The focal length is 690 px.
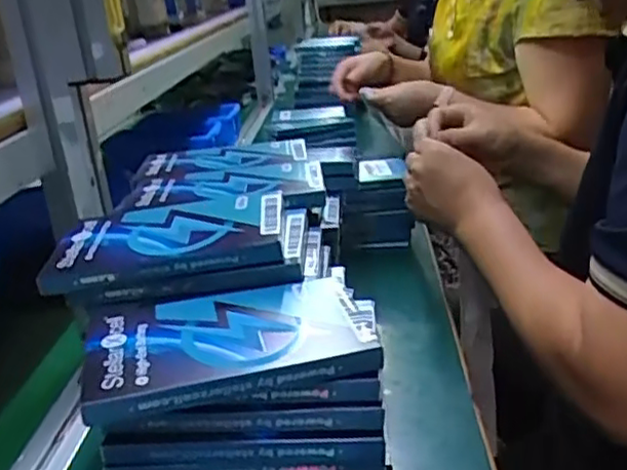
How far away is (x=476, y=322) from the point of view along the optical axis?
0.738 meters

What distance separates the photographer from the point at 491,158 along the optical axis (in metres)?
0.766

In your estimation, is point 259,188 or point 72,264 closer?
point 72,264

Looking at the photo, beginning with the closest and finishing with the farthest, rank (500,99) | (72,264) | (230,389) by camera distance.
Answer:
1. (230,389)
2. (72,264)
3. (500,99)

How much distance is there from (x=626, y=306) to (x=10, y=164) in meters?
0.473

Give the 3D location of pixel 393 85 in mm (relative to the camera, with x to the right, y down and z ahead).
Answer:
(120, -224, 1031)

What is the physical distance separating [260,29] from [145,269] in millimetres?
1494

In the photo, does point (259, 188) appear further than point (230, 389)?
Yes

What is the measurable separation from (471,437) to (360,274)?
0.901 feet

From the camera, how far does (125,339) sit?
0.331 metres

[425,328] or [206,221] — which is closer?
[206,221]

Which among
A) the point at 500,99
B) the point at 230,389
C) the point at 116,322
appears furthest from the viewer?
the point at 500,99

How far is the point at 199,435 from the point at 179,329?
5.1cm

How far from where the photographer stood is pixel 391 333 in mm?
616

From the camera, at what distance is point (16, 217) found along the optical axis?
2.514 ft

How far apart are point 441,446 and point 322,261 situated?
160mm

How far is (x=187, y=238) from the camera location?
15.35 inches

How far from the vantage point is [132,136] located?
1076mm

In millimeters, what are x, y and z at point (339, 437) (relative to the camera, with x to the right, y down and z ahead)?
(12, 94, 321)

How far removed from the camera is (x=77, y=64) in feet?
1.735

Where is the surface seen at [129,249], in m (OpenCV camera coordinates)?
(-0.102, 0.008, 0.387)

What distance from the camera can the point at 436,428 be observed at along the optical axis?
1.628ft
